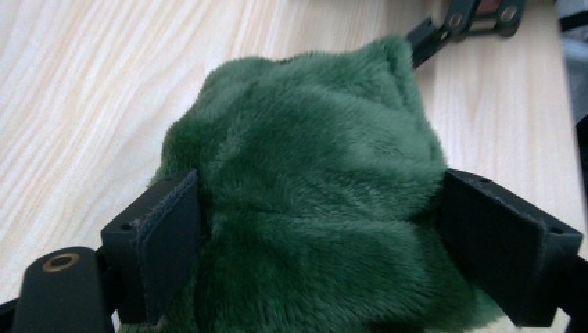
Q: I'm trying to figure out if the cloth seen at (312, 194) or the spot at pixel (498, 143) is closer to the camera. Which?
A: the cloth seen at (312, 194)
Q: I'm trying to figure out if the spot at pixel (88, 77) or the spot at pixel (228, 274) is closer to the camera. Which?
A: the spot at pixel (228, 274)
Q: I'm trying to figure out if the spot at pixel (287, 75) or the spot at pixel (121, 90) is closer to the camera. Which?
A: the spot at pixel (287, 75)
